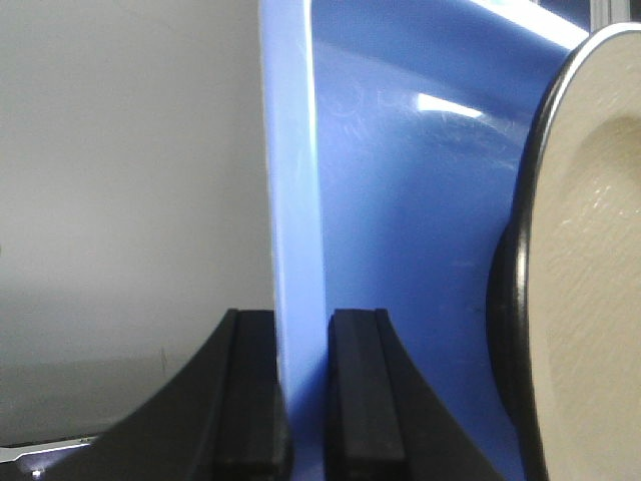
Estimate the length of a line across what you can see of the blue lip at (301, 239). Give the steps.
Real size ≈ 1.1 cm
Endpoints: (273, 241), (322, 238)
Size in pixels = √((322 - 273)² + (241 - 238)²) = 49 px
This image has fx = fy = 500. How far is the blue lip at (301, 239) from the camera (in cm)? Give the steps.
Distance = focal length × real size / size in pixels = 500 × 1.1 / 49 = 11.2 cm
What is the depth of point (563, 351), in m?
0.192
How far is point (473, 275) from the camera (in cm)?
22.3
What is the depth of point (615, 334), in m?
0.214
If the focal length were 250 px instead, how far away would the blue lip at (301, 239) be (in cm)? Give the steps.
Distance = focal length × real size / size in pixels = 250 × 1.1 / 49 = 5.6 cm
